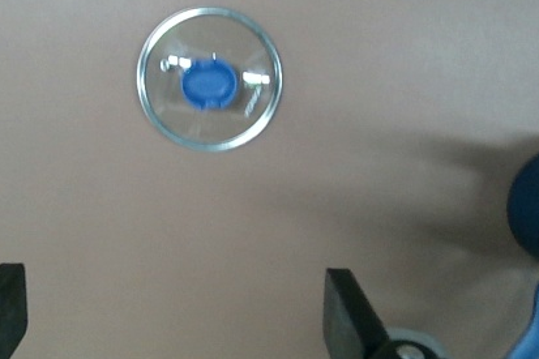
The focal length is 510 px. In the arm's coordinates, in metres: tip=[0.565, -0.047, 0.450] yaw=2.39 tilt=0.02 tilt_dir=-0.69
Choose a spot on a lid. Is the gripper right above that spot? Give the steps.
Lid: at (210, 67)
Spot straight below the gripper: (207, 124)
Offset right in the picture: about 0.005 m
Offset up in the picture: about 0.069 m
Picture right, in the arm's axes = (cos(yaw), sin(yaw)) = (cos(2.39), sin(2.39)) = (-0.731, 0.683)
Picture up, in the arm's axes = (-sin(yaw), cos(yaw)) = (-0.683, -0.731)
Move = offset right * picture right + offset up * picture up = 0.005 * (-0.731, 0.683) + 0.069 * (-0.683, -0.731) = (-0.051, -0.047) m
Target = tip + move = (0.565, -0.047) + (-0.051, -0.047) = (0.514, -0.094) m
Length of the move = sqrt((-0.051)^2 + (-0.047)^2) = 0.069 m
Lined up (within 0.02 m)? 0.069 >= 0.02, so no
